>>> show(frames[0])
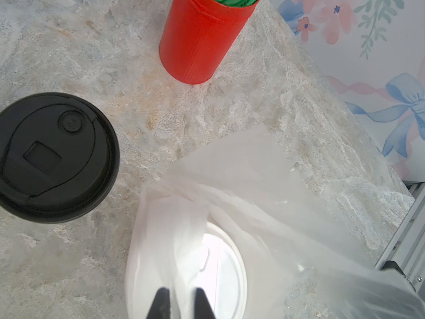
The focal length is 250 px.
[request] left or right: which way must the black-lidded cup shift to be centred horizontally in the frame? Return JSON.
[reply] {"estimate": "right"}
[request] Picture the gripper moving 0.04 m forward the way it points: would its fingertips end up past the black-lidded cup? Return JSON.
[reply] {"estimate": false}
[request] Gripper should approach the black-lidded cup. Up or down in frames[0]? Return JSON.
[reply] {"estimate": "up"}
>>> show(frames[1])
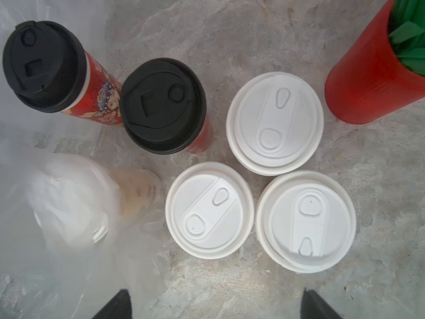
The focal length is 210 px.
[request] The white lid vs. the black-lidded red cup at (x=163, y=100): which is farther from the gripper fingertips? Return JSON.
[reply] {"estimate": "black-lidded red cup"}
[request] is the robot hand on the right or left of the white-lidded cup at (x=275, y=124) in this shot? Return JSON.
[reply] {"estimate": "left"}
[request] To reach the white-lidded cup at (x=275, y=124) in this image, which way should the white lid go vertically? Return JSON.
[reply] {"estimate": "up"}
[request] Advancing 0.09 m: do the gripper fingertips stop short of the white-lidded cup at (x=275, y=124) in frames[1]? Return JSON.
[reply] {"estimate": true}
